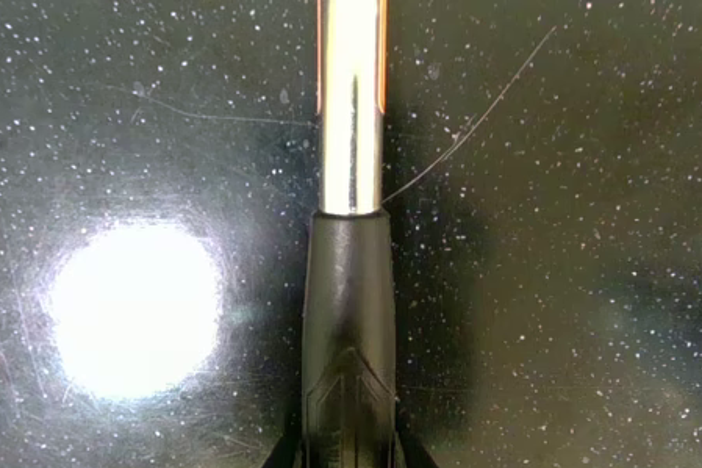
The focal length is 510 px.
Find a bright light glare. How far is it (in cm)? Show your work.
Pixel: (135, 287)
Edges: (130, 226), (140, 397)
Size in pixels = sqrt((140 - 130)**2 + (397 - 226)**2) = 171 px
Real size ~ 3.1 cm
Depth = focal length * real size / size in pixels = 510 * 3.1 / 171 = 9.2 cm
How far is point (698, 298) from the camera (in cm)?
9.4
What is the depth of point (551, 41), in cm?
8.5
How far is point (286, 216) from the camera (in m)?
0.089
